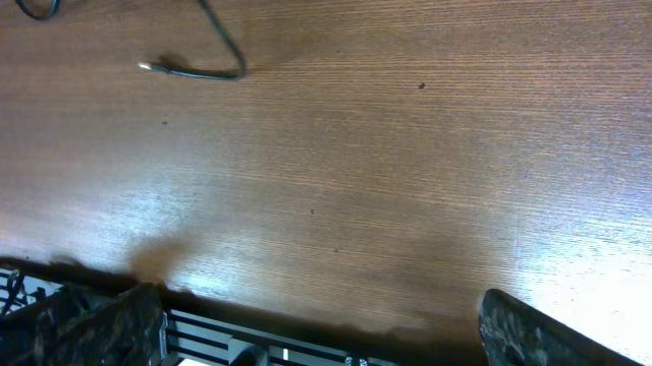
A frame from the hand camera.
1. distance camera point 417,154
Roughly is fine. Reply in plain English.
It's roughly 11 inches from the lens.
2. Which is the far one, point 582,137 or point 219,296? Reply in plain English.
Point 219,296, it's more distant.
3. Which one is farther, camera-wise: point 278,153 or point 111,312? Reply in plain English.
The more distant is point 278,153.
4. Checking: how far is point 209,143 from my camera right now? Roughly is fine. Reply in plain English.
The camera is 13 inches from point 209,143.
5. Is point 473,168 at less than 15 inches from the camera?
Yes.
6. How long would a straight line from point 582,137 to point 417,154 be? Roughly is fine. Reply in plain English.
Close to 5 inches.
7. Distance between point 473,168 and point 209,143 please
Roughly is fine. Reply in plain English.
~10 inches
